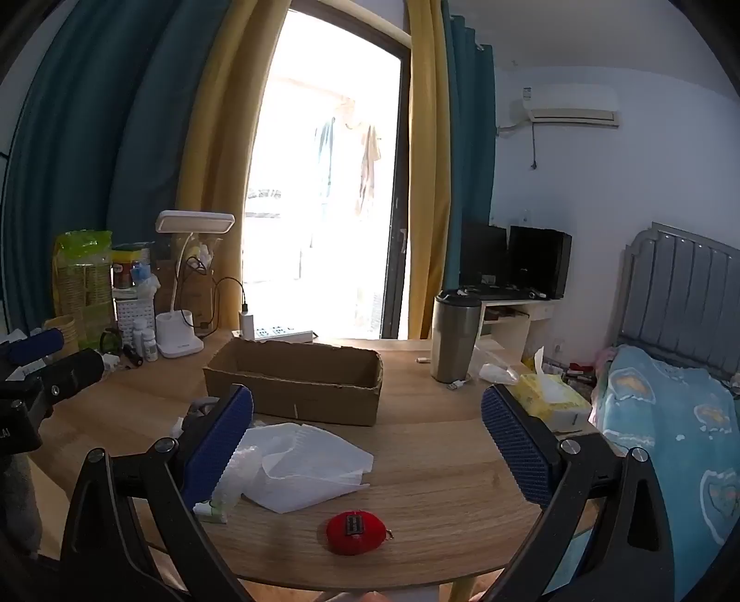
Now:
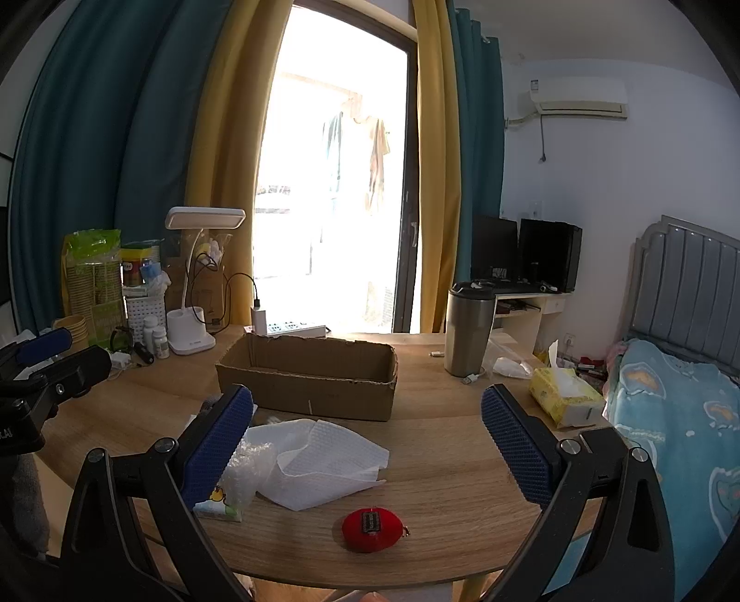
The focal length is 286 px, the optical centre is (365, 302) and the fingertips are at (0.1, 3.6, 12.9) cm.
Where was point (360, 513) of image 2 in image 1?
[344, 516]
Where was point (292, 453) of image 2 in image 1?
[276, 456]
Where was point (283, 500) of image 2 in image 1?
[267, 503]
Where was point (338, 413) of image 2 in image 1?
[323, 417]
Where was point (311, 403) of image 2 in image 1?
[296, 407]
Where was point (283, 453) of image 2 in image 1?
[268, 455]
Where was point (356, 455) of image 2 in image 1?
[340, 459]
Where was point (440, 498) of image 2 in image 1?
[423, 501]
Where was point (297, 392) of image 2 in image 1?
[283, 397]
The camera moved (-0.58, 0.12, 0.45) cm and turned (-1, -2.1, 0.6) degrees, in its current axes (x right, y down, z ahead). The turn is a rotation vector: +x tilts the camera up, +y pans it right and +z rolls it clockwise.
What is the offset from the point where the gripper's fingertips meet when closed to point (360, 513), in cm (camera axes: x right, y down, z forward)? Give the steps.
Match in image 1: (344, 516)
Lens distortion: too large to triangulate
Depth by eye ≈ 20.0 cm
Right of the camera ≈ -0.4 cm
Down from the camera ≈ 18.4 cm
From the fingertips = (right, down, depth) - fingertips = (-0.4, 18.4, 20.0) - (0.1, 3.6, 12.9) = (-0.5, 14.8, 7.1) cm
Between the fingers? no
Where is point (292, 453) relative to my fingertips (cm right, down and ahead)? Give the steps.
Match in image 1: (276, 456)
Lens distortion: too large to triangulate
Depth by eye ≈ 23.7 cm
Right of the camera ≈ -6.9 cm
Down from the camera ≈ 14.2 cm
From the fingertips = (right, down, depth) - fingertips = (-6.9, 14.2, 23.7) - (0.1, 3.6, 12.9) = (-7.0, 10.6, 10.8) cm
Between the fingers? no
